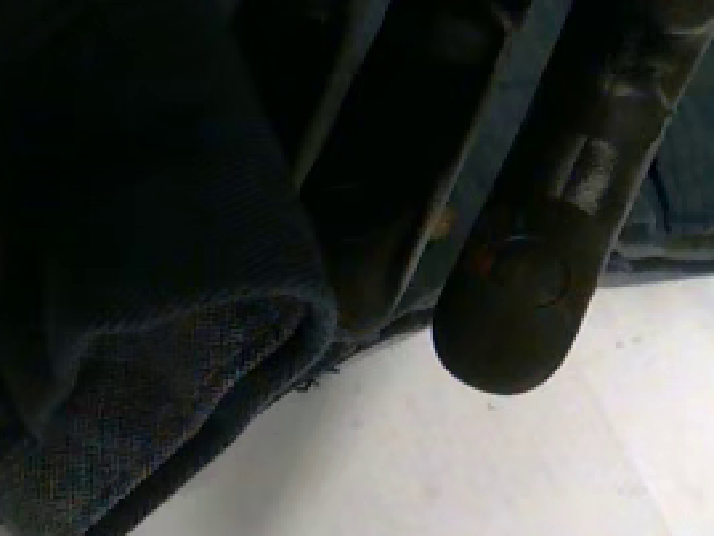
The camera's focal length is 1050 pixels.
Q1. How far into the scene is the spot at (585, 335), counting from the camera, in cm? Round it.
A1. About 23 centimeters from the camera.

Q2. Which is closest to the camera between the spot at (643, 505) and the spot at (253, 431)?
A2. The spot at (253, 431).

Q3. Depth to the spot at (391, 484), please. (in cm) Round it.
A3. 18 centimeters from the camera.

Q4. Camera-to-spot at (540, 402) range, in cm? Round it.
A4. It's about 21 centimeters away.

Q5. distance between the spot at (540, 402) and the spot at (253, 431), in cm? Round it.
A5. About 7 centimeters, straight-line.

